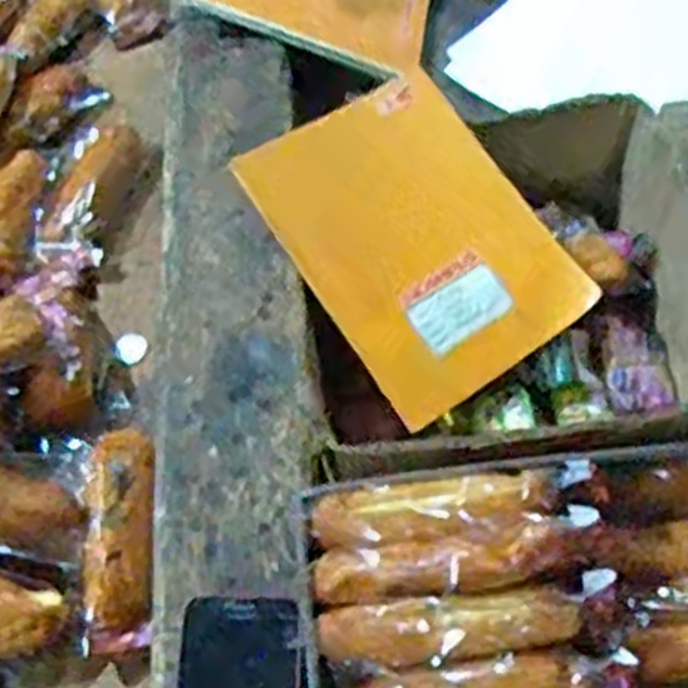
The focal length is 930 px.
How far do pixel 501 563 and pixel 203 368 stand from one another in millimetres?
284

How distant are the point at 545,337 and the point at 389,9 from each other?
39.6cm

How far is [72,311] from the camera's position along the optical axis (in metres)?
0.75

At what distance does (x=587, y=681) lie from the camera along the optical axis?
45.6cm

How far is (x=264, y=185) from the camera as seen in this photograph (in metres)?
0.62

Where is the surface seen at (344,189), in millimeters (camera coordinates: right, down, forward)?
(1, -104, 638)

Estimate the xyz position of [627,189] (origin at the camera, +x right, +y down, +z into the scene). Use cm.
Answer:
(21.0, -11.4, 69.3)

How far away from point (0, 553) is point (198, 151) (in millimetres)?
349

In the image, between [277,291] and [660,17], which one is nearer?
[277,291]

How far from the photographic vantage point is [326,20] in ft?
2.89

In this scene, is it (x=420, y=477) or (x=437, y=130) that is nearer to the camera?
(x=420, y=477)

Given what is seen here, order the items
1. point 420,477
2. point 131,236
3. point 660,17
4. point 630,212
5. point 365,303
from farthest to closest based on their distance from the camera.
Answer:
point 660,17
point 131,236
point 630,212
point 365,303
point 420,477

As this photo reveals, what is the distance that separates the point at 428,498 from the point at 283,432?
16.5 centimetres

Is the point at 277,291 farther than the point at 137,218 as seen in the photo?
No

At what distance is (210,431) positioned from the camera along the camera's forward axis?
64.1 centimetres

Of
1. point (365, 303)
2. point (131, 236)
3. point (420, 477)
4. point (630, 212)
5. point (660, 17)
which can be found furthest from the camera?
point (660, 17)

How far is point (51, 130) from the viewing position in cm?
84.5

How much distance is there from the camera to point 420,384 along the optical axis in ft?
2.00

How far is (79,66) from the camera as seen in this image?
887mm

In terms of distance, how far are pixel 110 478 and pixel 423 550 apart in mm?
264

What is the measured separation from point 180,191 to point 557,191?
0.975 feet

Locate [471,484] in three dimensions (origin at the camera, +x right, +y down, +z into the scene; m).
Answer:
(0.067, 0.075, 0.491)

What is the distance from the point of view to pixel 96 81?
880 mm
